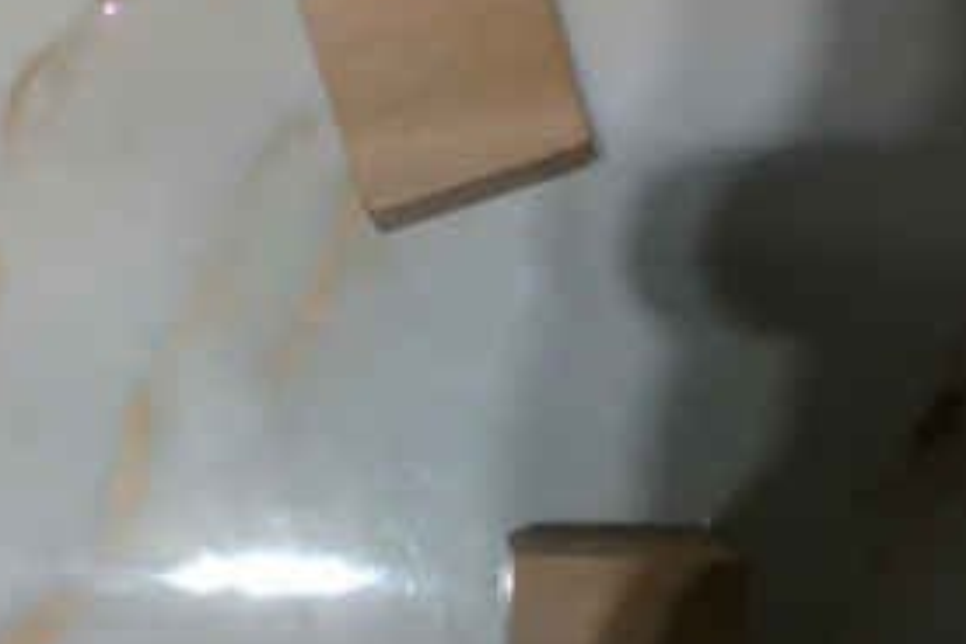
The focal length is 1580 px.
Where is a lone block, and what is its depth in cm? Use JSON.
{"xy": [439, 75], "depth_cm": 19.7}
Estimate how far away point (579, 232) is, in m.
0.228
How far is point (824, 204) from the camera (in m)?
0.227
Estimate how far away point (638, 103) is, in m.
0.227
